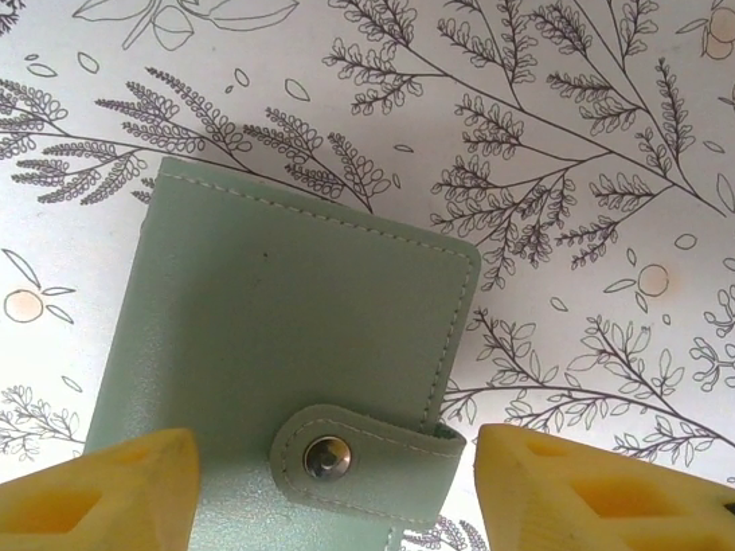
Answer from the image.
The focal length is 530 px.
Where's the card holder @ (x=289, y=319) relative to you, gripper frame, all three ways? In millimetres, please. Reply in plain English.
Move 9 mm left, 20 mm up and 12 mm forward.
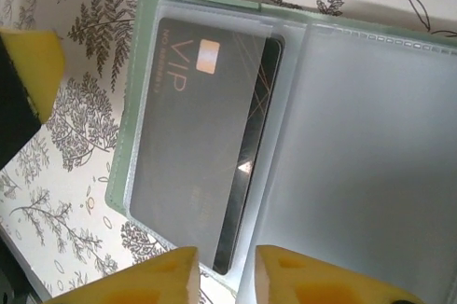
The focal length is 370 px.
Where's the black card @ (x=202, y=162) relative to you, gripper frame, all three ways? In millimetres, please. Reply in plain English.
Move 8 mm left, 1 mm up and 48 mm forward.
